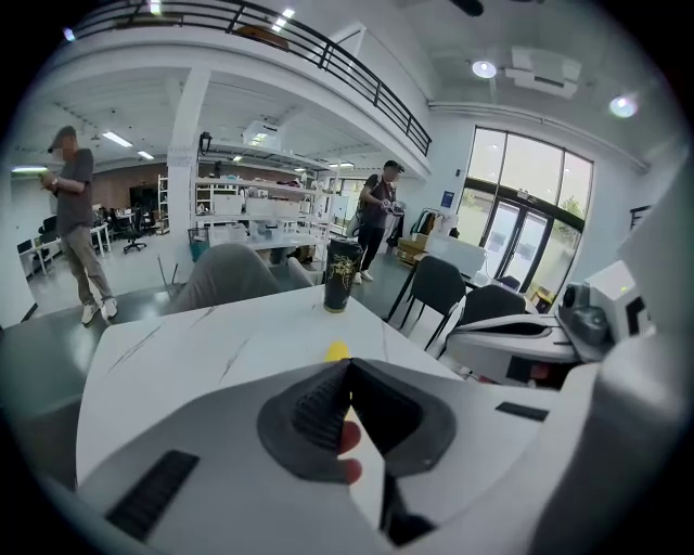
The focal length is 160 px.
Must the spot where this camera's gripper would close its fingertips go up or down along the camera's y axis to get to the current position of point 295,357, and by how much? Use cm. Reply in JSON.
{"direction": "down", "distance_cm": 9.8}

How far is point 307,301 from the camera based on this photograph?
0.463 metres

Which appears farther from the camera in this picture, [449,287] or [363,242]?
[363,242]

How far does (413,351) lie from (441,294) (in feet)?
3.274

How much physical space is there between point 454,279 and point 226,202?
238.5 cm

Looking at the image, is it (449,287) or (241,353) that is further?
(449,287)

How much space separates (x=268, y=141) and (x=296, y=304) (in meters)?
2.177

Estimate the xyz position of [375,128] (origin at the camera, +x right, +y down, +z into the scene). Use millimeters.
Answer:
(500, -2576, 2188)

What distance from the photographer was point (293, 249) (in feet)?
8.746

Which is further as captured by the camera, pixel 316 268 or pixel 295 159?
pixel 316 268

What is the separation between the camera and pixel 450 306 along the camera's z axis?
1148 millimetres

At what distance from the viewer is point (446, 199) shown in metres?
3.735

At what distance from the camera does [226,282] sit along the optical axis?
613mm

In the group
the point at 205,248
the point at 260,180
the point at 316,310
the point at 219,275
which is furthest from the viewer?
the point at 260,180

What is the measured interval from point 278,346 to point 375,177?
2192 mm

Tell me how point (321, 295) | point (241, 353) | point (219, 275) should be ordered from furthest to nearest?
point (219, 275) > point (321, 295) > point (241, 353)

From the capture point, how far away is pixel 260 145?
59.72 inches

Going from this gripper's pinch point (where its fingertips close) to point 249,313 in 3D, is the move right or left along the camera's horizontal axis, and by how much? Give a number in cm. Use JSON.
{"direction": "left", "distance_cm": 24.5}

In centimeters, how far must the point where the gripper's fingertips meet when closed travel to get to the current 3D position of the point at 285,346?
25.5

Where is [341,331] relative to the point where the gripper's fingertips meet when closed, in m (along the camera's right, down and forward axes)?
(-0.021, 0.073, 0.277)

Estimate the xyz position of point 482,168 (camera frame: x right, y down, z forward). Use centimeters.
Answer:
(353.6, -289.7, 305.7)

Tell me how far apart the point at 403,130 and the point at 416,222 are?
2.282 meters

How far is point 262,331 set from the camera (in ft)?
1.083

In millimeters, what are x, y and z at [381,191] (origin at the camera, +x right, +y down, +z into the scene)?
(436, -1105, 1887)

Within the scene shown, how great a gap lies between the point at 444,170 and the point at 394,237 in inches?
93.00

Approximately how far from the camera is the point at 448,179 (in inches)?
140.29

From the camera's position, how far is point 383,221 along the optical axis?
203.1 cm
